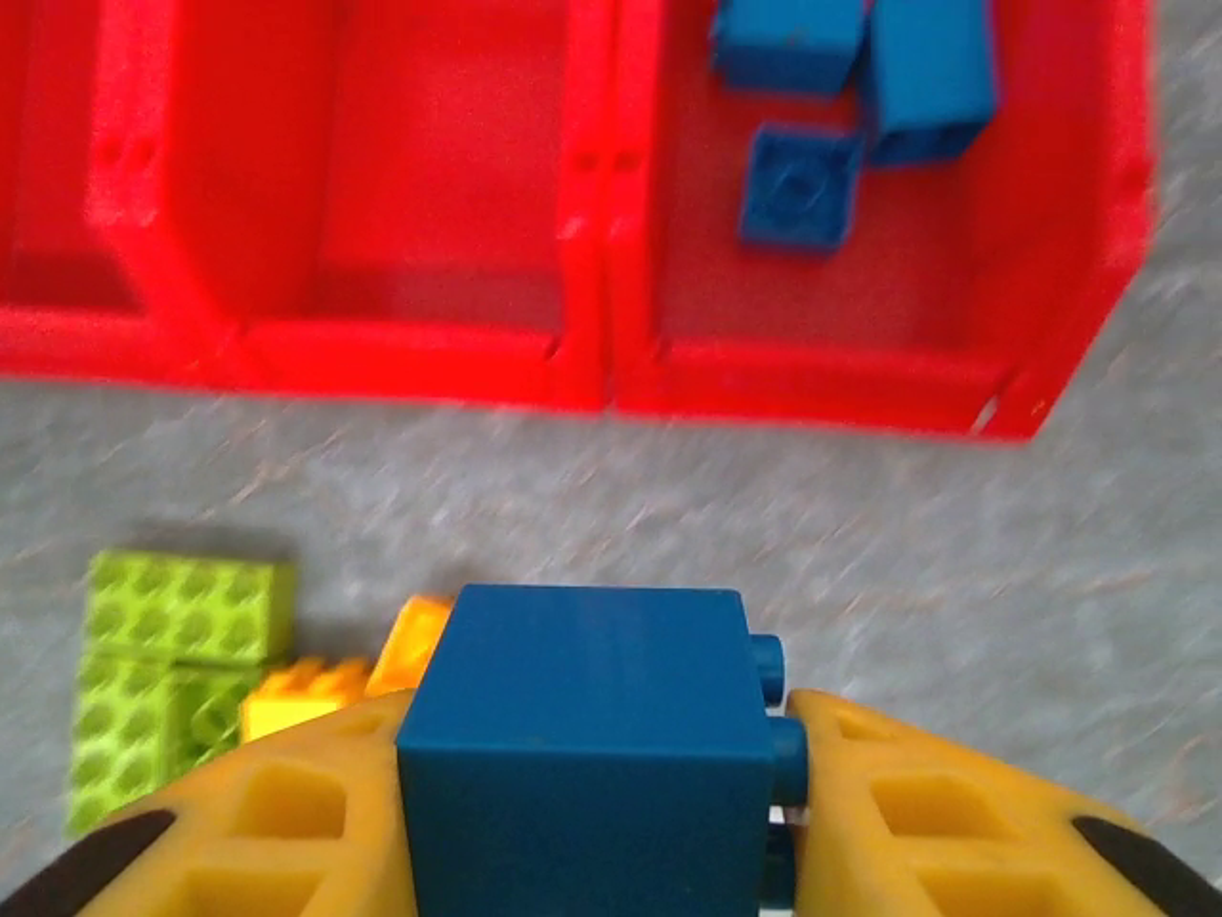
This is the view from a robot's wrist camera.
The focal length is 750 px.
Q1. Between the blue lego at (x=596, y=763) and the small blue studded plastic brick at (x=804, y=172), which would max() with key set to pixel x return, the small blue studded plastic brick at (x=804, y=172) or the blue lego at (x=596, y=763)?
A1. the small blue studded plastic brick

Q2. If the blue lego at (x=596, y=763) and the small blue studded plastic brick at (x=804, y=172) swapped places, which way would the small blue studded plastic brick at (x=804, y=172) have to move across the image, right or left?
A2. left

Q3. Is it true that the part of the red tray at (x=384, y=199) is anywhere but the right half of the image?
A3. yes

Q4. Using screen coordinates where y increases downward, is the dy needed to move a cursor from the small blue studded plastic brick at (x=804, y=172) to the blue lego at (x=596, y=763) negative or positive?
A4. positive

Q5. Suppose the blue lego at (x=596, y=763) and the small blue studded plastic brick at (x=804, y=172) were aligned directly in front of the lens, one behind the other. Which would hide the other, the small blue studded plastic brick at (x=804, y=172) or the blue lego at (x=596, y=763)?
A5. the blue lego

